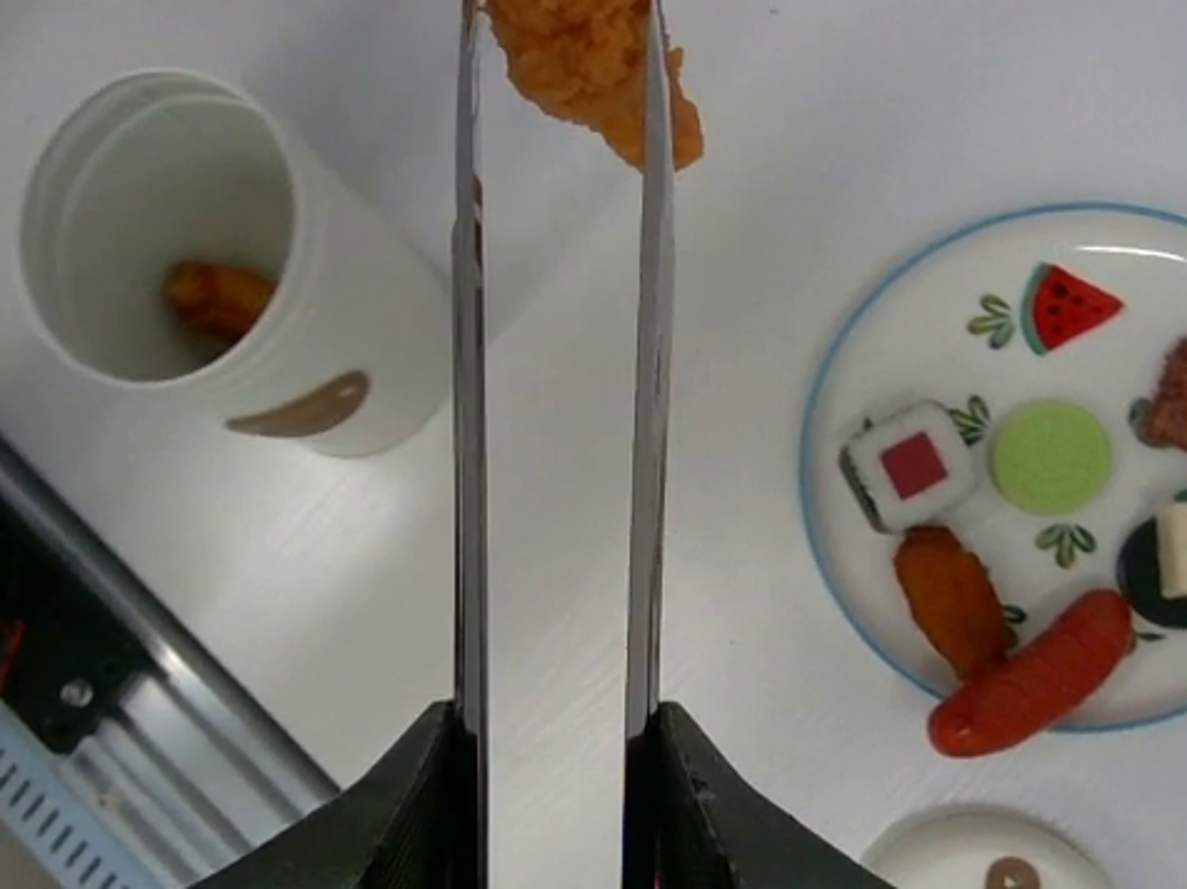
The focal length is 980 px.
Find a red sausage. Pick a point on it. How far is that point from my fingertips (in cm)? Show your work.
Where the fingertips would meet: pixel (554, 716), depth ≈ 14.9 cm
Red sausage: pixel (1020, 697), depth ≈ 35.4 cm
Forward = object depth − fingertip depth = 35.4 − 14.9 = 20.5 cm
Right of the fingertips ≈ 16.4 cm
Down from the fingertips ≈ 2.2 cm
Straight-line distance = √(forward² + right² + down²) = √(20.5² + 16.4² + 2.2²) = 26.3 cm
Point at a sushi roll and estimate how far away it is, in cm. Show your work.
Pixel: (910, 468)
Edges: (855, 495), (960, 439)
Size in pixels = √((960 − 855)² + (495 − 439)²) = 119 px
Physical size ≈ 4.5 cm
Distance from the camera = focal length × physical size / size in pixels = 980 × 4.5 / 119 = 37.1 cm
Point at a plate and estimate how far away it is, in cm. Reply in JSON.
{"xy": [955, 330], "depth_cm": 39.6}
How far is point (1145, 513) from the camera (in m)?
0.382
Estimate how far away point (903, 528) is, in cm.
37.7
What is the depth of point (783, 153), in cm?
41.7
